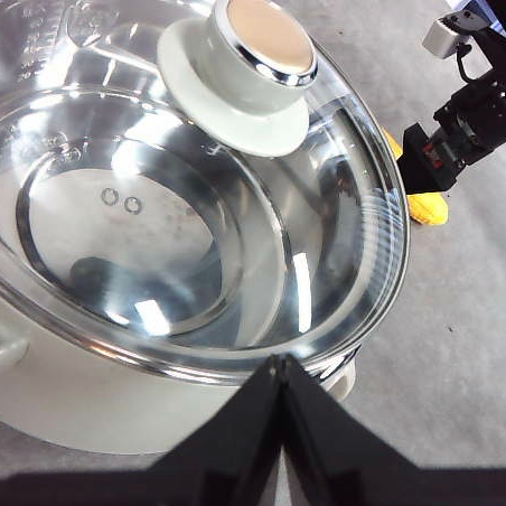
Q: Which vertical direction in the frame gets the pot located at (47, 402) over to the lid located at (139, 203)?
A: Up.
Q: is the claw on the right of the pot located at (47, 402)?
A: Yes.
Q: To back the gripper away from the lid located at (139, 203) along the image's horizontal axis, should it move left or right?
A: Right.
